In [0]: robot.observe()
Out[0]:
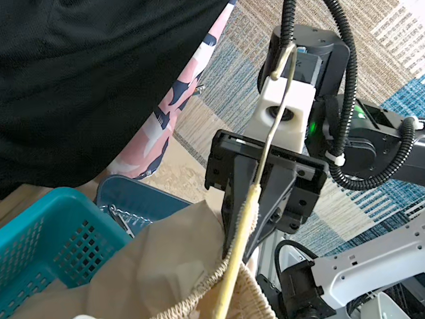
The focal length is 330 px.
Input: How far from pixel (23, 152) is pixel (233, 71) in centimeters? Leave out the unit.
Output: 48.2
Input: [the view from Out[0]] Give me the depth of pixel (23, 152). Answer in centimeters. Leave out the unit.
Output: 36.3
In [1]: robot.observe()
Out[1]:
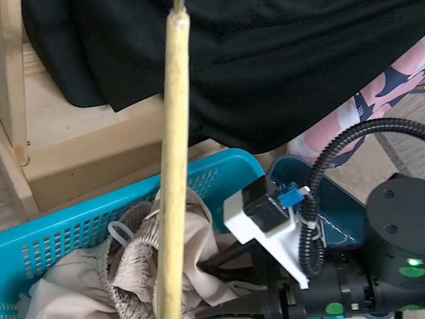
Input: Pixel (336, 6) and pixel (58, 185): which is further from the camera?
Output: pixel (58, 185)
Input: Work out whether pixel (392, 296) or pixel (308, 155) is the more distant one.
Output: pixel (308, 155)
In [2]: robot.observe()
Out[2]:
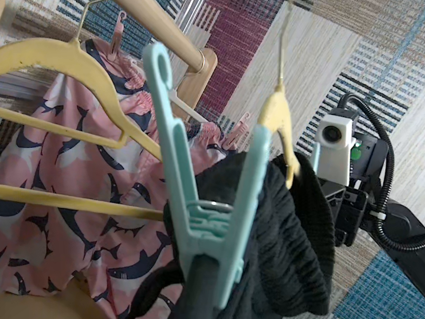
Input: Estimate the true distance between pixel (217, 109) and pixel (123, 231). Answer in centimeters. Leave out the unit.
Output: 41.7
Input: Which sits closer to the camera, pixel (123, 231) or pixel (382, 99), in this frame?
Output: pixel (123, 231)
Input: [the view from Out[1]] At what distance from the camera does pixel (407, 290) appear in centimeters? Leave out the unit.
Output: 27.5
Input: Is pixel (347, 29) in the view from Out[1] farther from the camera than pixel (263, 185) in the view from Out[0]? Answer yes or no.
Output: yes
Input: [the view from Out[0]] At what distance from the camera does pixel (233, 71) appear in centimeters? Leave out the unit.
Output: 73.0
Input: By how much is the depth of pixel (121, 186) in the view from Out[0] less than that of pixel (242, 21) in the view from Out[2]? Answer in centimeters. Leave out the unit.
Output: 37.7
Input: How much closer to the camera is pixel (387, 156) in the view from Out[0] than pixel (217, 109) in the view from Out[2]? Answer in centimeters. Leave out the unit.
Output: 52.2
